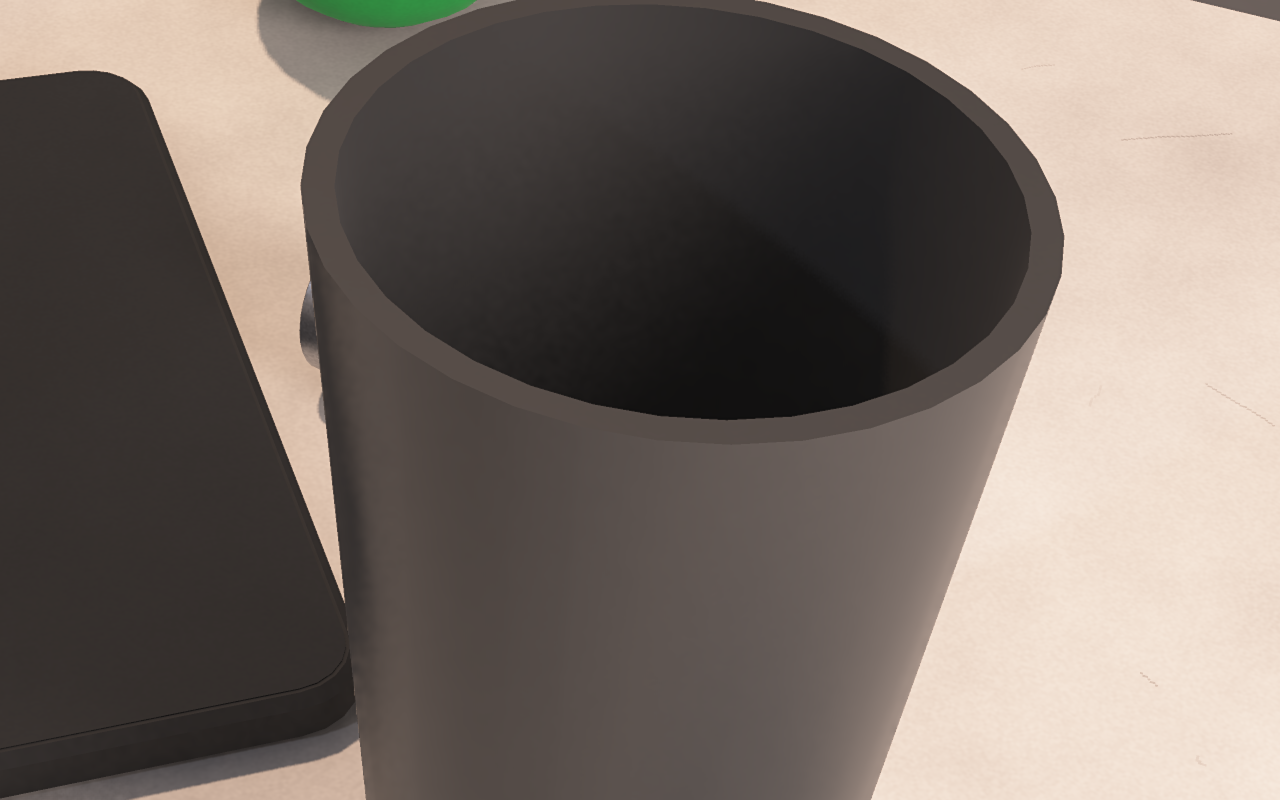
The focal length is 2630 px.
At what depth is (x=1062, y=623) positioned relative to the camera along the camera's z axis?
1.193ft

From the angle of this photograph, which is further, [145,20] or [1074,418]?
[145,20]

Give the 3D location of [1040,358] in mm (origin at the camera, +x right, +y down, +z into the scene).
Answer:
(62, -6, 408)

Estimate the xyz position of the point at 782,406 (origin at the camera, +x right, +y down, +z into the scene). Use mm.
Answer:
(15, 1, 284)

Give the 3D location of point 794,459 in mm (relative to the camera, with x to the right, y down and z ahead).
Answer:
(13, 5, 214)

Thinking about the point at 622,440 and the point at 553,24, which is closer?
the point at 622,440

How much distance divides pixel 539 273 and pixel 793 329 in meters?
0.027

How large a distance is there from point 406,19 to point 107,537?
0.435 feet

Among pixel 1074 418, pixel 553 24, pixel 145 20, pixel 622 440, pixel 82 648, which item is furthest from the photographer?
pixel 145 20

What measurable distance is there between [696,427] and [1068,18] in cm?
29.2

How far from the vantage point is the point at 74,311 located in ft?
1.257

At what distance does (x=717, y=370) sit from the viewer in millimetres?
285

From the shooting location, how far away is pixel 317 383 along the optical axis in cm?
38.8

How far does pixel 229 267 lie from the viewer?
40.8 centimetres

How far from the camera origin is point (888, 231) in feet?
0.869

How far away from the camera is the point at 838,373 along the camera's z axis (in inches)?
10.91

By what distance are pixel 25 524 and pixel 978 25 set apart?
0.697ft

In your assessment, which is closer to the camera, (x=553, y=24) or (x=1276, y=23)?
(x=553, y=24)

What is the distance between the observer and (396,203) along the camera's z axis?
0.256 metres

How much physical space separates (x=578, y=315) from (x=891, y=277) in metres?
0.035

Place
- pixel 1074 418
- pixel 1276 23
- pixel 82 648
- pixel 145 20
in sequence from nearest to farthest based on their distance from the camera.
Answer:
1. pixel 82 648
2. pixel 1074 418
3. pixel 145 20
4. pixel 1276 23

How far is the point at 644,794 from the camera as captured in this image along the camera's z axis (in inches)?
9.67

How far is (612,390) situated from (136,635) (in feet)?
0.273
